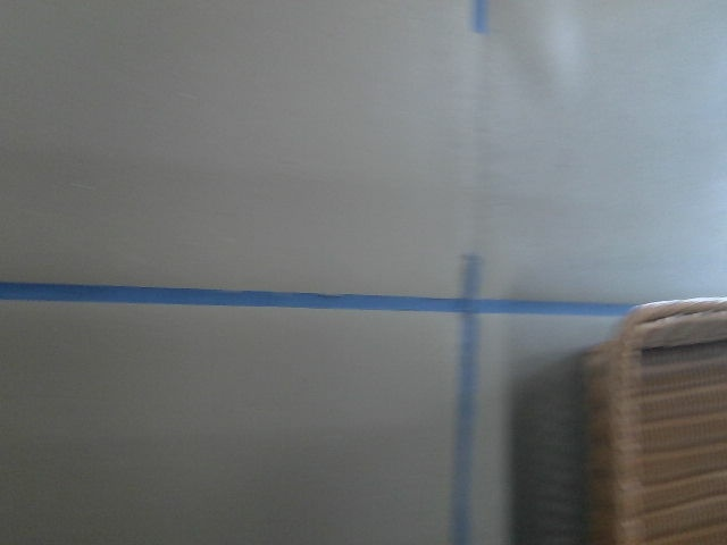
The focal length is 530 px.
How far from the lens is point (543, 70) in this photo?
41.5cm

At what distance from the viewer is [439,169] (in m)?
0.379

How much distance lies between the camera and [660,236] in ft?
1.432

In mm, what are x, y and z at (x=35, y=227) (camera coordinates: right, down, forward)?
(-185, -27, 296)

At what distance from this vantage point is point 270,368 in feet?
1.081

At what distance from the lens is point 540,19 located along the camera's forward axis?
419 mm

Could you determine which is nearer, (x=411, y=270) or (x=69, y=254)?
(x=69, y=254)

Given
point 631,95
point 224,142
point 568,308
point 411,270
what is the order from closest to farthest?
point 224,142 < point 411,270 < point 568,308 < point 631,95

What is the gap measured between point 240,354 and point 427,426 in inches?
5.26

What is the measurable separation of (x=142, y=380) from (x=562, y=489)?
11.58 inches

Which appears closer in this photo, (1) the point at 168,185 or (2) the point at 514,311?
(1) the point at 168,185

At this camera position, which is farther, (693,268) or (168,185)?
(693,268)

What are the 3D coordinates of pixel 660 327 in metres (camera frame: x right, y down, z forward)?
(0.193, 0.034, 0.343)

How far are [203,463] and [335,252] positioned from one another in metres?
0.152

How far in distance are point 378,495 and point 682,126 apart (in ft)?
1.301

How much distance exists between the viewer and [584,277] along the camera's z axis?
0.408 m

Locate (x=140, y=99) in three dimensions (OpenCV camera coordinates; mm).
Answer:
(-136, -107, 321)

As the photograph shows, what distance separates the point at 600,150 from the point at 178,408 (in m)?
0.367

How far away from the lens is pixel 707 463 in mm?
421

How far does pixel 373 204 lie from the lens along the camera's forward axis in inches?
14.20

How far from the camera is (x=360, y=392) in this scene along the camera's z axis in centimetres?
34.5

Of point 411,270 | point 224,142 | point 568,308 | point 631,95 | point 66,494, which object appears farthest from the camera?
point 631,95

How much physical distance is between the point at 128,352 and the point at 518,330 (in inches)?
10.23
